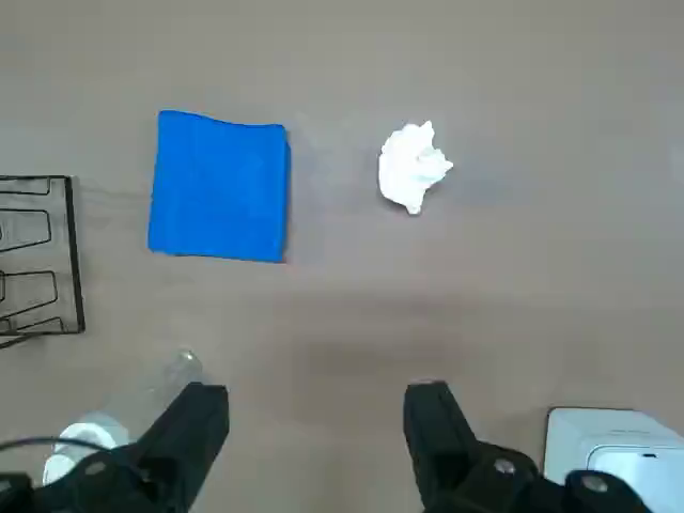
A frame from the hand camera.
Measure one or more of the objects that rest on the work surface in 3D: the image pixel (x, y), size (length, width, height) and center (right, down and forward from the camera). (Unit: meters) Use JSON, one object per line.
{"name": "crumpled white paper", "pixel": [408, 162], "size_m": [0.112, 0.089, 0.018], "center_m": [0.095, -0.125, 0.560]}
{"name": "blue cloth", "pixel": [220, 188], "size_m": [0.184, 0.180, 0.030], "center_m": [-0.162, -0.092, 0.565]}

